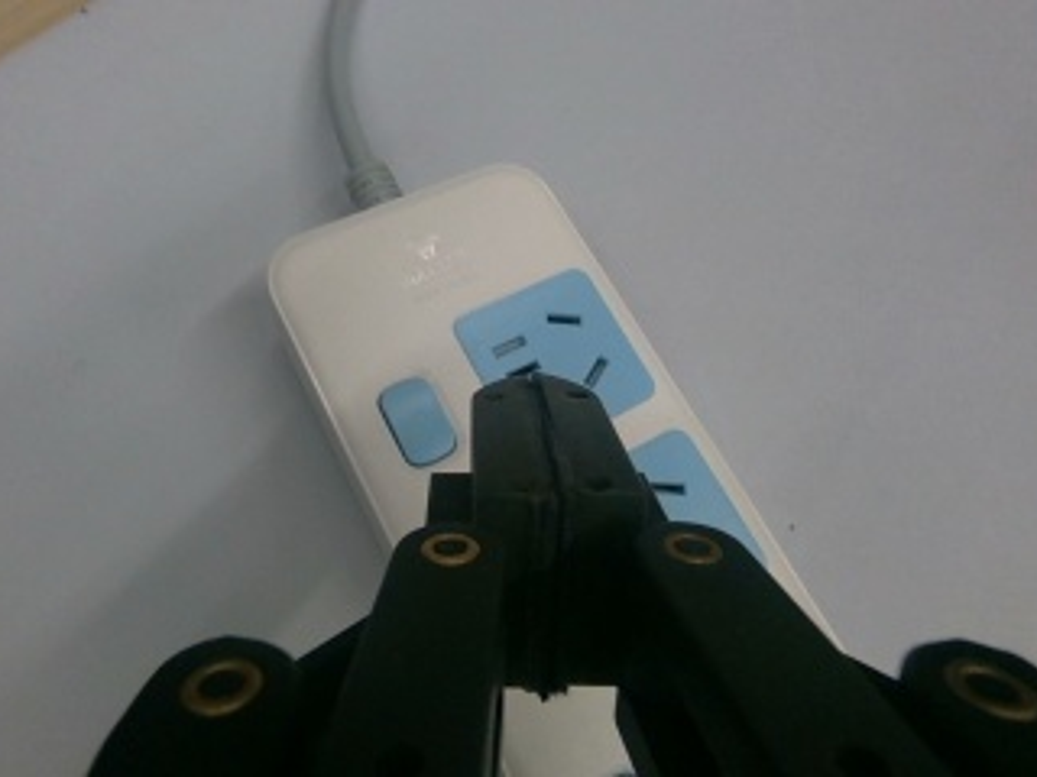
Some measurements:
Judging by the image, how wide do you think the blue switch at (409,403) is? Answer: Something like 1.1 cm.
What distance is the power strip from the camera at? Answer: 15.2 cm, roughly.
How far does the blue switch at (409,403) extend at its longest? Answer: It's 1.7 cm long.
I'd like to know the distance between the power strip at (442,296) and the blue switch at (409,403). Answer: Around 2.5 cm, point to point.
